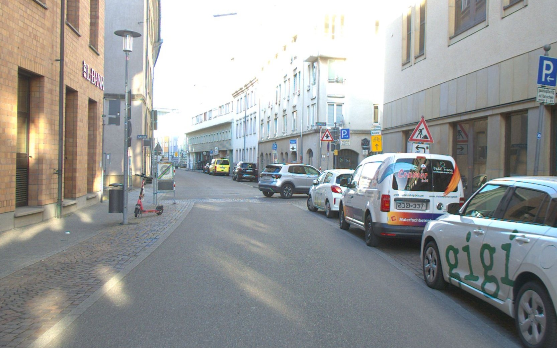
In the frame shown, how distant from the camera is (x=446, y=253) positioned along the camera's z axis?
675cm

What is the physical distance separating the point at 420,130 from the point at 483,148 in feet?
6.46

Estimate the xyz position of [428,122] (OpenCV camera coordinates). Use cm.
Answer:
(457, -150, 1651)

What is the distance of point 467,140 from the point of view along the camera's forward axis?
16.6 metres

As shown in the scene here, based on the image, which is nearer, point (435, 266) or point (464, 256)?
point (464, 256)

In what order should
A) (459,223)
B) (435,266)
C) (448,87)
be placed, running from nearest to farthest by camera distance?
(459,223) < (435,266) < (448,87)

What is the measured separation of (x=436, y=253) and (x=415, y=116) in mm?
12143

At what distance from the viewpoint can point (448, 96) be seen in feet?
52.5

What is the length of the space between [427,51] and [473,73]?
10.2ft

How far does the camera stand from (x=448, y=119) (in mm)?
15978

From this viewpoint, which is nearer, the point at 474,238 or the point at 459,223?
the point at 474,238

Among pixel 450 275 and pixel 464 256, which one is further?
pixel 450 275

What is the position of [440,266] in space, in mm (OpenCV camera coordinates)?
(2109, 1145, 7078)

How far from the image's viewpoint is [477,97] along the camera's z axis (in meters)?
14.0

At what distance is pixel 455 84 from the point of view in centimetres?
1545

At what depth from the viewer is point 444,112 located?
53.4 feet

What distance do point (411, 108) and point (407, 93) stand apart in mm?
705

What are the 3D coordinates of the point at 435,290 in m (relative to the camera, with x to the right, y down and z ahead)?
(2.01, 1.41, 6.92)

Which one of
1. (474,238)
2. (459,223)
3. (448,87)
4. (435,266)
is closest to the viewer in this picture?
(474,238)

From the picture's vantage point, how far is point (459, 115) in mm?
15104

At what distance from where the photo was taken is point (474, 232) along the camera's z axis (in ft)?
19.8

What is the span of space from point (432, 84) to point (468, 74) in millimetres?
2514

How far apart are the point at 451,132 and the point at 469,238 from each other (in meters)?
10.4
